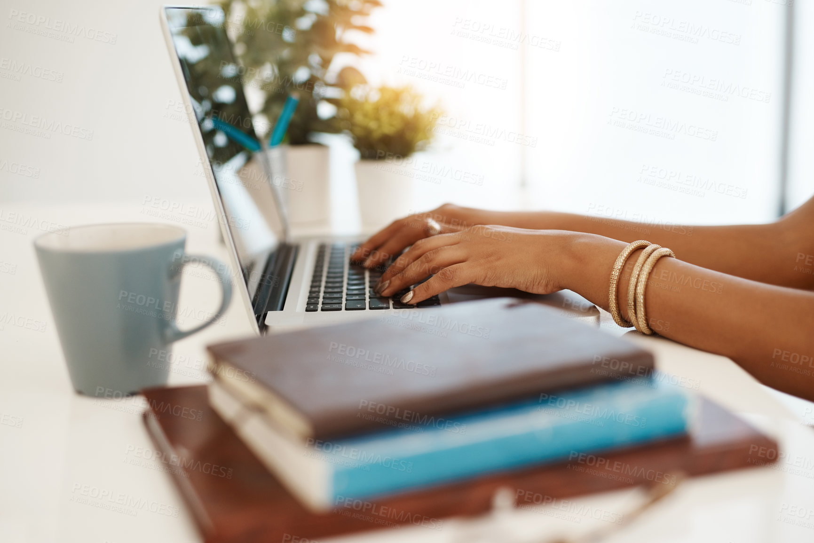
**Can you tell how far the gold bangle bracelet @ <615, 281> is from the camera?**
57.3 cm

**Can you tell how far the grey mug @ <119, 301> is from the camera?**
49.6 cm

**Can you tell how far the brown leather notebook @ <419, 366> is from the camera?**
39.1 cm

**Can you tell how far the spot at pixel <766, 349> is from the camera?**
53.4 cm

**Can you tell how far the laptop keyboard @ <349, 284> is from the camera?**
68.5 cm

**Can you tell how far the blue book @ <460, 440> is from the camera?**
36.7 cm

